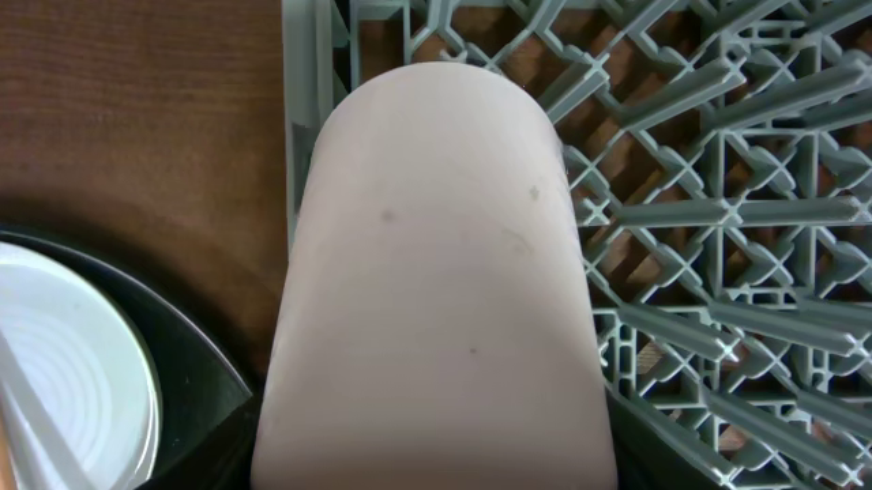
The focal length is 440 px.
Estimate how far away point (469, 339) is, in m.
0.071
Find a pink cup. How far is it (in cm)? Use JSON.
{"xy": [436, 272], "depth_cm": 7.6}
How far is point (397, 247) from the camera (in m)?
0.080
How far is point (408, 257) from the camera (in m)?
0.078
